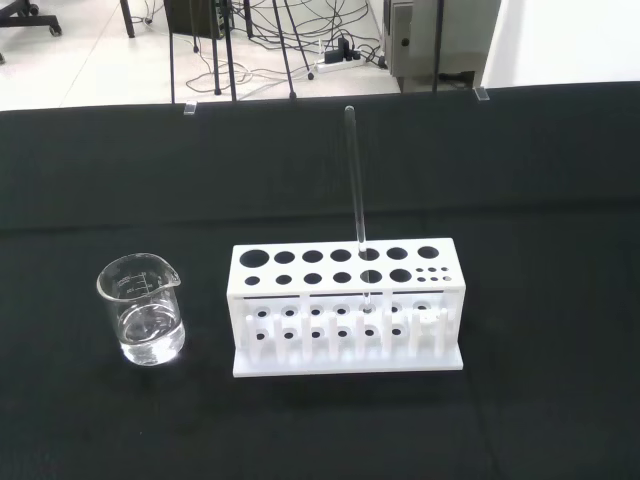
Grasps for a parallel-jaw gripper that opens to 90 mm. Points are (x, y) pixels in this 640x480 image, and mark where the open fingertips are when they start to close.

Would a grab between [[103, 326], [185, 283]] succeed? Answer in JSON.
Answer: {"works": true}

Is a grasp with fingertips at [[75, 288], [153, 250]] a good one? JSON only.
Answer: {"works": false, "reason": "misses"}

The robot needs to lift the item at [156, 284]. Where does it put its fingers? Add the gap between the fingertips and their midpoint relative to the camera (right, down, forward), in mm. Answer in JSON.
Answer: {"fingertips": [[95, 312], [188, 283]], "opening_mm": 90, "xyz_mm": [-177, 56, 604]}

